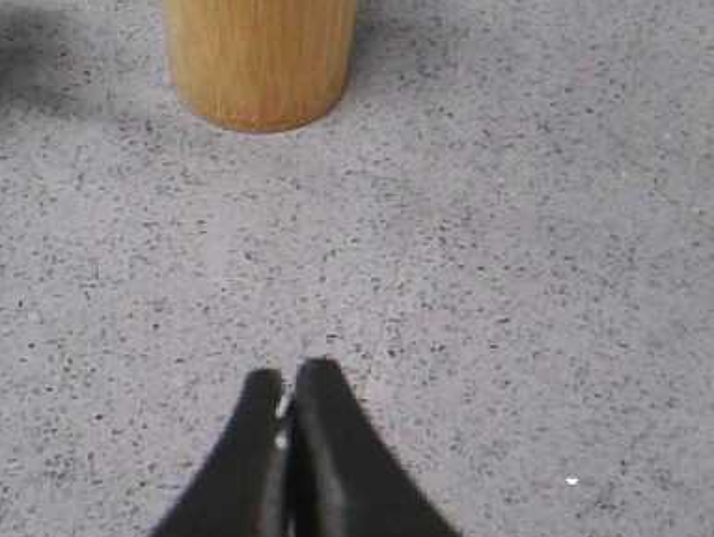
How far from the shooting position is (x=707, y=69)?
43.3 centimetres

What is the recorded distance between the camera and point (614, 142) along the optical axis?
401mm

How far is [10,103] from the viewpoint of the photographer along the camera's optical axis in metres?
0.381

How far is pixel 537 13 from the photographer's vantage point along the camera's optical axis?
446 millimetres

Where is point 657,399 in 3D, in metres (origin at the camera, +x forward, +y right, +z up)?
(0.333, 0.103, -0.044)

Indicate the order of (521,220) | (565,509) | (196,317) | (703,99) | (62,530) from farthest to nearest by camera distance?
(703,99), (521,220), (196,317), (565,509), (62,530)

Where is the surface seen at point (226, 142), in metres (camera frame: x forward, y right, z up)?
(0.379, -0.055, 0.053)

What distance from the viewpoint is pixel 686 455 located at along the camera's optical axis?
1.058 feet

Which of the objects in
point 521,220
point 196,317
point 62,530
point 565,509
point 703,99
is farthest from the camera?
point 703,99

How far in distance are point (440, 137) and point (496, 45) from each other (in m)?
0.068

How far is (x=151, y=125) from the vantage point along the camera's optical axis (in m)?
0.380

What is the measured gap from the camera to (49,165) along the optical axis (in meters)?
0.364

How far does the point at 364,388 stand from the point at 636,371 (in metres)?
0.097

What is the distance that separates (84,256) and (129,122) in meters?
0.070

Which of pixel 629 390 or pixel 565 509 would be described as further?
pixel 629 390

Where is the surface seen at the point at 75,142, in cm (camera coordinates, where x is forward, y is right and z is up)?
(37.2, -11.7, 5.2)

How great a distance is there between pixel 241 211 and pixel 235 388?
0.249 feet

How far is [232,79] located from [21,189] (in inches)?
3.73

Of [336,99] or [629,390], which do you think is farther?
[336,99]

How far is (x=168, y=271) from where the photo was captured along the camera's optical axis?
0.342m

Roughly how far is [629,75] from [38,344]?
0.284 meters

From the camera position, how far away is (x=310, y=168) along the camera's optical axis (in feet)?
1.231
